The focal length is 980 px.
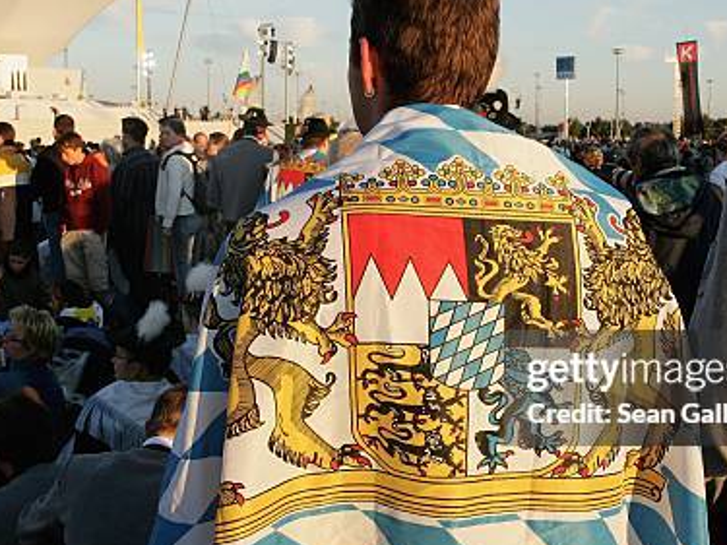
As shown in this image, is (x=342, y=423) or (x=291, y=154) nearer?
(x=342, y=423)

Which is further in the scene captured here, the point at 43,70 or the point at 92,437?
the point at 43,70

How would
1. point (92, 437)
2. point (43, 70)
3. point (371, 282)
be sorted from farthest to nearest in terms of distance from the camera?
point (43, 70) → point (92, 437) → point (371, 282)

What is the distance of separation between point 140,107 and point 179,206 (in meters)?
35.3

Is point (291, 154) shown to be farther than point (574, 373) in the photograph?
Yes

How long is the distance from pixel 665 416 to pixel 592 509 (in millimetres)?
214

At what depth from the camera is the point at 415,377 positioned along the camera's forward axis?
1.41m

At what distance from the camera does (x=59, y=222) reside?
955 cm

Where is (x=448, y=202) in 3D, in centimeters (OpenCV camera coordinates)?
(12, -10, 141)

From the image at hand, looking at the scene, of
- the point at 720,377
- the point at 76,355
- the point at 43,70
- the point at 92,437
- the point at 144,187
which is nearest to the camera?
the point at 720,377

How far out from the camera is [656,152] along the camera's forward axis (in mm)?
4803

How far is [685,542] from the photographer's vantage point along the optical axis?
5.21 ft

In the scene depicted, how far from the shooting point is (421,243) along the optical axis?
4.63ft

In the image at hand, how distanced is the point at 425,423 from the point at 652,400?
16.0 inches

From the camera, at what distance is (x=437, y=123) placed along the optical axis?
4.78 ft

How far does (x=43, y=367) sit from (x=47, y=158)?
5.37m

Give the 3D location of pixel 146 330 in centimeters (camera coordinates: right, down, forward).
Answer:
(-94, 25, 428)

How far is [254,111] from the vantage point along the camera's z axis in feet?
33.3

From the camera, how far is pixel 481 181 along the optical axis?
4.71ft

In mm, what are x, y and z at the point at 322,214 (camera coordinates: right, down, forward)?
(-59, -84, 1417)

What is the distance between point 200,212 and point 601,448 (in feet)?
24.9

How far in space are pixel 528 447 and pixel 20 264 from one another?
6.74 m

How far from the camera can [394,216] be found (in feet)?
4.62
